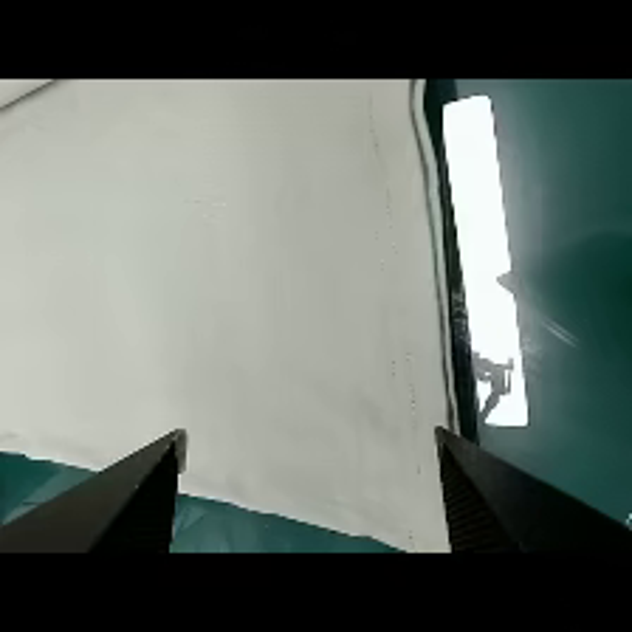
From the viewpoint of this photo, pixel x=207, y=334 is 28.9 cm away.
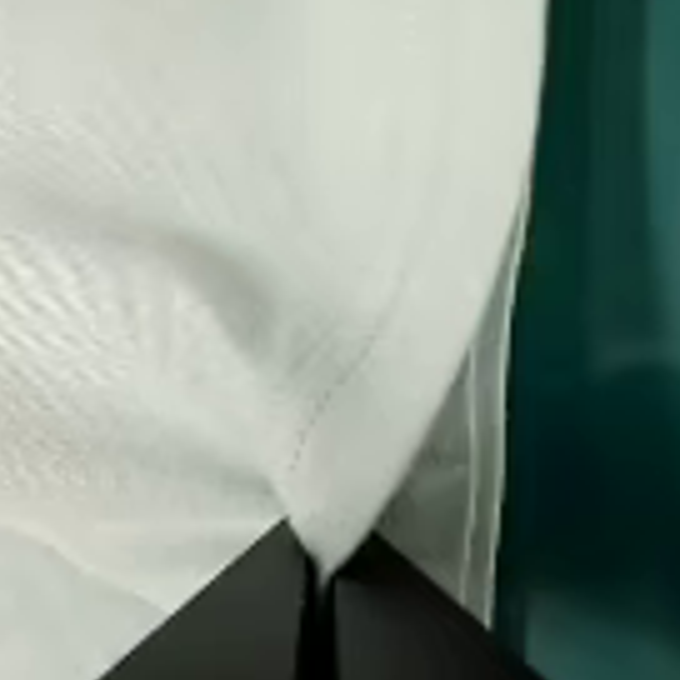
From the viewpoint of this photo, pixel x=567, y=522 is 18.1 cm away.
